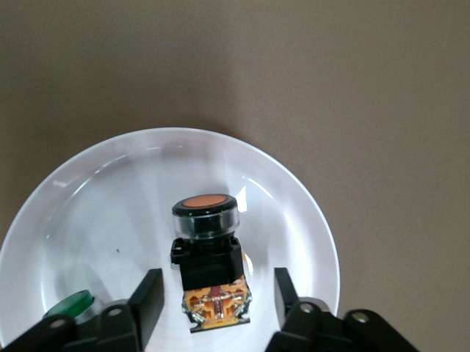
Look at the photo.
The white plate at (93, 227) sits 3.0 inches from the gripper's fingertips.
